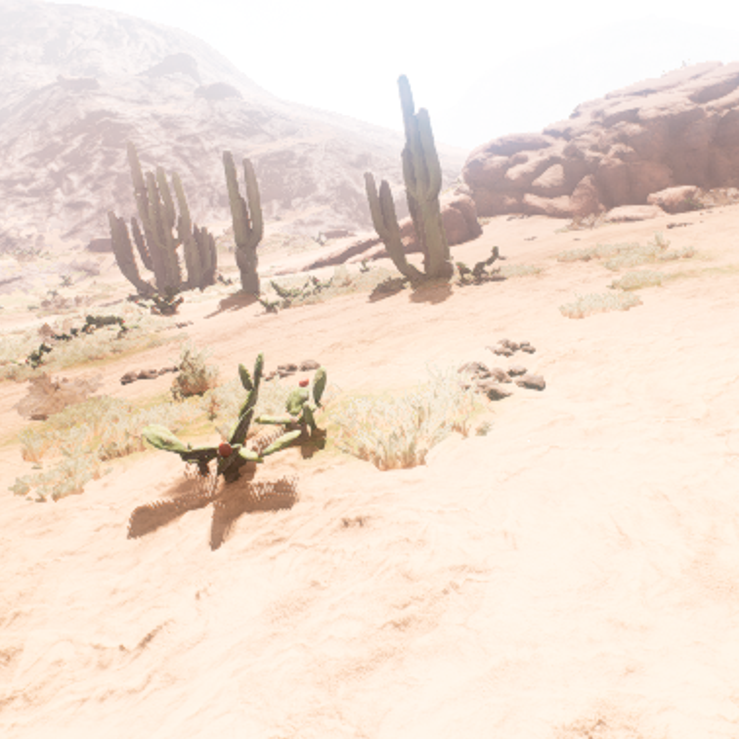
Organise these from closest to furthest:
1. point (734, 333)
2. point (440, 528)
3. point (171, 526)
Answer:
point (440, 528)
point (171, 526)
point (734, 333)

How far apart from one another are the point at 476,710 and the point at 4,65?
3592 inches

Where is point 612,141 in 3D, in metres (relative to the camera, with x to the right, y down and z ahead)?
(8.16, -7.69, 20.20)

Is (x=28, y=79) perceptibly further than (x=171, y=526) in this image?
Yes

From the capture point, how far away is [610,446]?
3.17 metres

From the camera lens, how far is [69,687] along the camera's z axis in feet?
6.94

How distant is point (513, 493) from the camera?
292cm

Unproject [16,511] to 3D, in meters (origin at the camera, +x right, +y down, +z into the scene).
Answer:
(-2.07, 0.81, 3.79)

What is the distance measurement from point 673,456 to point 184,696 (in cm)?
223

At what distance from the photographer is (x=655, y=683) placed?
1.74 meters

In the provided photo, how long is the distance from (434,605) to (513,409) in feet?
6.44

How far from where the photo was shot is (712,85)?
20382 mm

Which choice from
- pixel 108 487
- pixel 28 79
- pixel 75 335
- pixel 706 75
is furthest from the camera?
pixel 28 79

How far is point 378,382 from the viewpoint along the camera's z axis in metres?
5.21

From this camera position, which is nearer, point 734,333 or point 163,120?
point 734,333

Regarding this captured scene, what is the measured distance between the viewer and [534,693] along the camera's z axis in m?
1.78

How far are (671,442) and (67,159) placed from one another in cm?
6238

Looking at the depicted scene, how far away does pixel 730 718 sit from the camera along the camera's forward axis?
159 centimetres

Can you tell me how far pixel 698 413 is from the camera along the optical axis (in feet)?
11.0

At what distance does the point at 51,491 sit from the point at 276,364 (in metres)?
3.05

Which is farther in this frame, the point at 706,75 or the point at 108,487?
the point at 706,75

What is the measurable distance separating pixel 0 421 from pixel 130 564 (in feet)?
14.2

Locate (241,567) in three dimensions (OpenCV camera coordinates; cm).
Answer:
(-52, 78, 265)
